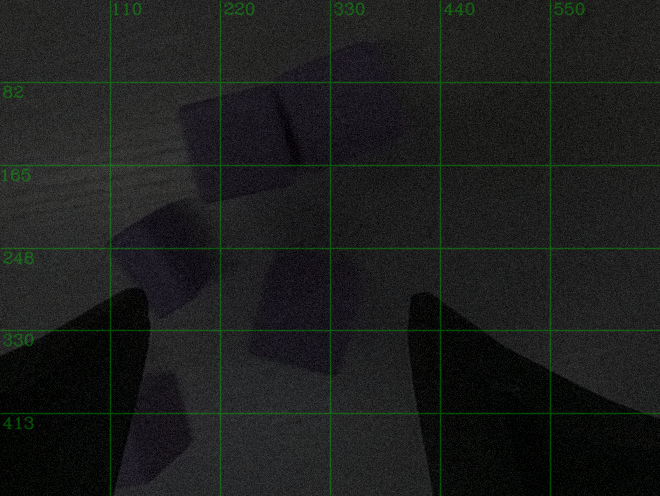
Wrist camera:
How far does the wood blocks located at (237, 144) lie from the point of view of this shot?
Roughly 18.0 centimetres.
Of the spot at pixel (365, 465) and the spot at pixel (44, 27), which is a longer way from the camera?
The spot at pixel (365, 465).
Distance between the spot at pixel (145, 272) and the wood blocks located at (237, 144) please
Roughly 4.9 centimetres.
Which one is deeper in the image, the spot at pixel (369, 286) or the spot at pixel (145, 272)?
The spot at pixel (369, 286).
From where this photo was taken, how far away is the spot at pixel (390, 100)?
Roughly 17.7 centimetres.
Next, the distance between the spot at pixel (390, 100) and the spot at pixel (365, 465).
Roughly 13.7 centimetres.
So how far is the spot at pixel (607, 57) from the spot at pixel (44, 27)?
Roughly 18.6 centimetres.
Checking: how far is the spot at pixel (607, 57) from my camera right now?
Roughly 20.2 centimetres.
